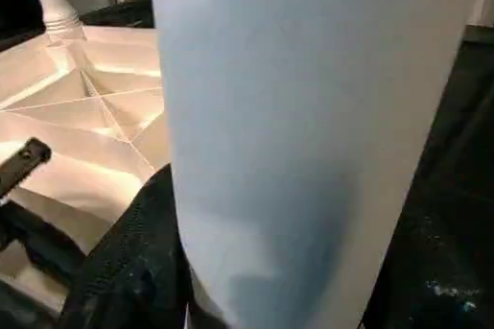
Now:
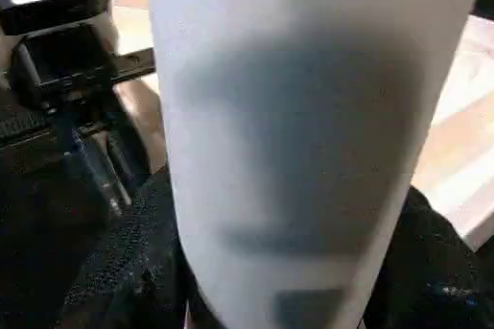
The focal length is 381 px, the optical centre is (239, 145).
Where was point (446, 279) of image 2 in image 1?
on the gripper
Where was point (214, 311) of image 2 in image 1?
on the gripper
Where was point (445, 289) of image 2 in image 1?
on the gripper
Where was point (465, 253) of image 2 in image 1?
on the gripper
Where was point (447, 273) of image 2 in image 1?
on the gripper
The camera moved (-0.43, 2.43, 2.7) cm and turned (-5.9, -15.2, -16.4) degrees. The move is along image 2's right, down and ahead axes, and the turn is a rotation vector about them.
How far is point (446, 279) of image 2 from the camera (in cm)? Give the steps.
In image 1: it moves with the camera, so can't triangulate
Estimated depth ≈ 6.3 cm
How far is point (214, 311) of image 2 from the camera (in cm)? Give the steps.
In image 1: it moves with the camera, so can't triangulate
Estimated depth ≈ 7.4 cm
